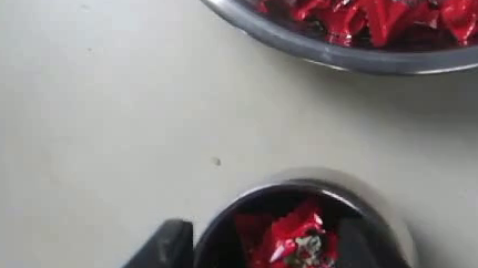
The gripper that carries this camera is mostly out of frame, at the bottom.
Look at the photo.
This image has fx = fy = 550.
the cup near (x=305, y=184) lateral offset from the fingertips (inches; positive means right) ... +0.4
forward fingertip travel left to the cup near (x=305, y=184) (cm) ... 4.0
